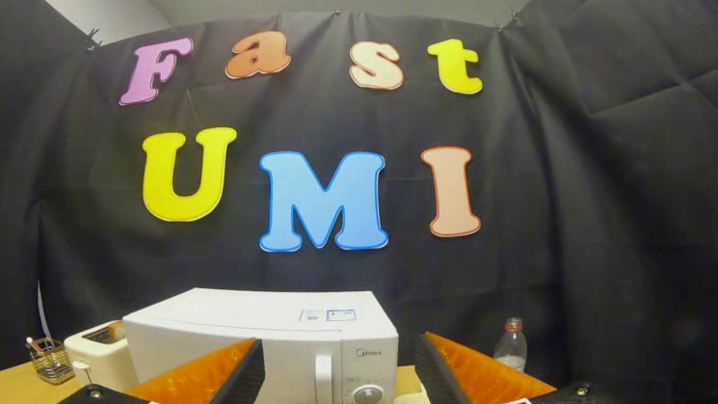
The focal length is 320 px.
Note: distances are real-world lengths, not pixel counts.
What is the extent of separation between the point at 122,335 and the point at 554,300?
1.10 metres

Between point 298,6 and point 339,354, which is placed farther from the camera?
point 298,6

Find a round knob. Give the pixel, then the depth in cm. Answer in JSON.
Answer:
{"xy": [367, 397], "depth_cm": 35.1}

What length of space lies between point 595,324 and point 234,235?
100.4cm

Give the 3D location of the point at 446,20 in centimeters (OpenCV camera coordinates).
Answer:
(36.5, -84.4, 104.6)

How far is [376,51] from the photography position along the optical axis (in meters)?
0.98

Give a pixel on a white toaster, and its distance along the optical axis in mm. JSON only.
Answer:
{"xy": [99, 350], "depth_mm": 340}

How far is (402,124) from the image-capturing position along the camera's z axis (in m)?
0.93

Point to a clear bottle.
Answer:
(511, 347)

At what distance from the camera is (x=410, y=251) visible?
0.85m

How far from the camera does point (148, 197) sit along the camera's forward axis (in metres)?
0.81

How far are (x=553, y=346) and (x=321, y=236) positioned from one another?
0.80 meters

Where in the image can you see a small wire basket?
[49,359]

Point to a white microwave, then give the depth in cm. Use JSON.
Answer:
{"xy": [284, 366], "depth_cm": 35.1}

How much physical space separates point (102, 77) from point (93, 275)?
34.59 inches

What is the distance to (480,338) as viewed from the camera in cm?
78.4

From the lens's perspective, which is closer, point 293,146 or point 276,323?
point 276,323

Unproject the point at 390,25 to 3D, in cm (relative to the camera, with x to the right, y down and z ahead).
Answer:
(13.1, -77.0, 102.2)

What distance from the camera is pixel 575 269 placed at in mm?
673

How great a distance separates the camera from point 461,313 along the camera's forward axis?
0.80m

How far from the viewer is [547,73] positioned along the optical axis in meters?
0.81

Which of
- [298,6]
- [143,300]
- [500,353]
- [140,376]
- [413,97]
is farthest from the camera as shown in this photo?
[298,6]
